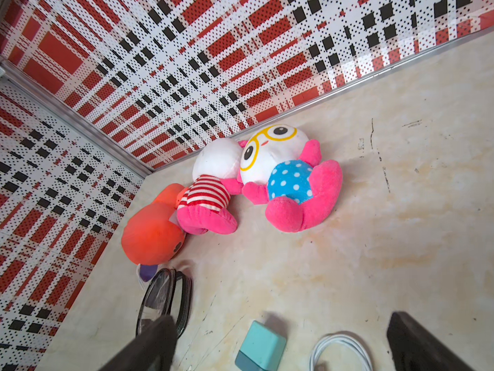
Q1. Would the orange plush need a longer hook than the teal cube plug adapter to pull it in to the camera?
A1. yes

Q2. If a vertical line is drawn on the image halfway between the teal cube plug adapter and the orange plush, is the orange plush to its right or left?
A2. left

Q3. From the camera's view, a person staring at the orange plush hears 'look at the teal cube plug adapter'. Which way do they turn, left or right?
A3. right

